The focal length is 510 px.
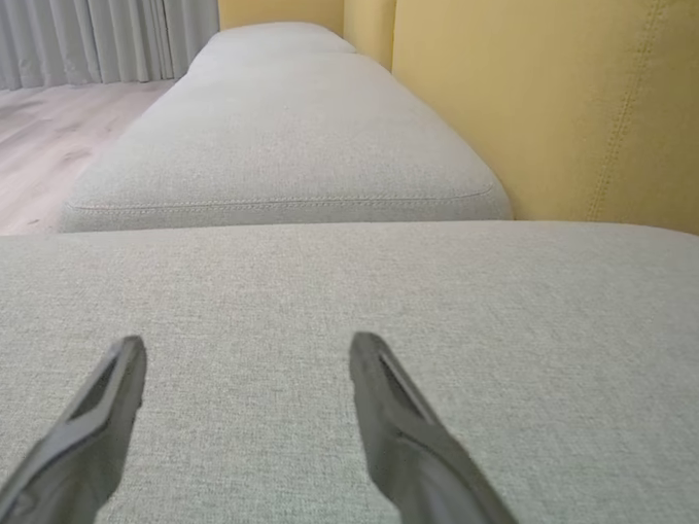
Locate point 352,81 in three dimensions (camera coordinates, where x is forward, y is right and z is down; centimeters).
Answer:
(102.0, 0.1, -34.0)

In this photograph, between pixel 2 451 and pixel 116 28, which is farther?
pixel 116 28

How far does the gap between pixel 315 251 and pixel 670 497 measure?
23.9 cm

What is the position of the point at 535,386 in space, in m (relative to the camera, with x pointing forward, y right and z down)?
(0.250, 0.084, 0.058)

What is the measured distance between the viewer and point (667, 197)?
0.57 metres

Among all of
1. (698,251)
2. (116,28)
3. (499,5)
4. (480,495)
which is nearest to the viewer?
(480,495)

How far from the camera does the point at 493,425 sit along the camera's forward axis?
225 millimetres

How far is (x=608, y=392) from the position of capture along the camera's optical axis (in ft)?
0.83

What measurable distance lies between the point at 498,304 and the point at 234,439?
0.18m

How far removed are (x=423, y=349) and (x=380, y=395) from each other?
0.592ft

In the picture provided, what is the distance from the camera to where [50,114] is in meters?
2.54

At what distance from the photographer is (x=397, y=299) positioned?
309 millimetres

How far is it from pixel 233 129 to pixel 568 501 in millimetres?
620

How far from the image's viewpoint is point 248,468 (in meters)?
0.19

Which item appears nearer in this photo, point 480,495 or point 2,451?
point 480,495

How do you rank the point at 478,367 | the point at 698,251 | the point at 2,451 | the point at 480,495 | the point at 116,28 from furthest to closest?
1. the point at 116,28
2. the point at 698,251
3. the point at 478,367
4. the point at 2,451
5. the point at 480,495

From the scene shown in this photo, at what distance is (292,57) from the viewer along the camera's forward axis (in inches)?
52.38

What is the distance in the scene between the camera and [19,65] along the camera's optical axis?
3.23 m

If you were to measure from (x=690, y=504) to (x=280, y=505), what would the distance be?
0.490 feet

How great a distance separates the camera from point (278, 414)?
0.704 ft

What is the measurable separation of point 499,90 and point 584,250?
0.43 m

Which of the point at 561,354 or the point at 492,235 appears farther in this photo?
the point at 492,235

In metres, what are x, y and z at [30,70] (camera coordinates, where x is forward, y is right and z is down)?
(3.252, -2.182, -1.348)
